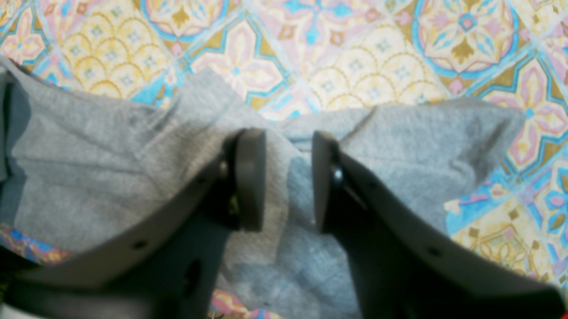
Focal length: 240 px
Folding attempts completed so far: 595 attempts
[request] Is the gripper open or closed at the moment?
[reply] Partly open
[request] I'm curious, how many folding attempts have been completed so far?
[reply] 595 attempts
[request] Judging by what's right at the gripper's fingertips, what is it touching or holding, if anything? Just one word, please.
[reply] Fabric
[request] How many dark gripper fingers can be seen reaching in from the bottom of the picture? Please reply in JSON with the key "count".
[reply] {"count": 2}
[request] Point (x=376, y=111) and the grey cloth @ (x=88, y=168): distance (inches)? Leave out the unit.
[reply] 9.6
